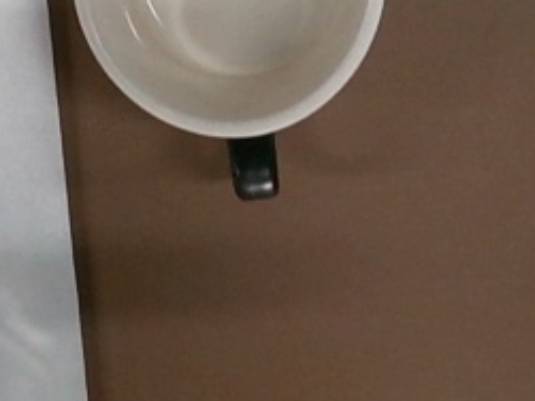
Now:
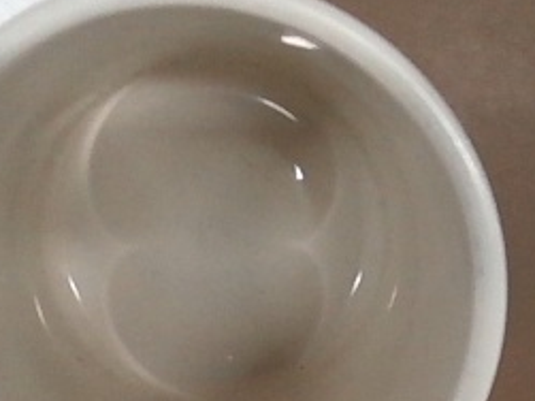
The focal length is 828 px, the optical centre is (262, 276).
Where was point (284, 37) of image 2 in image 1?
moved
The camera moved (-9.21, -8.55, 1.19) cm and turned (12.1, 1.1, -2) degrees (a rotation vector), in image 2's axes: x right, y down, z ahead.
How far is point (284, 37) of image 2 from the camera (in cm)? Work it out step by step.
Match in image 1: it moved, so can't triangulate
Depth by eye ≈ 13.8 cm
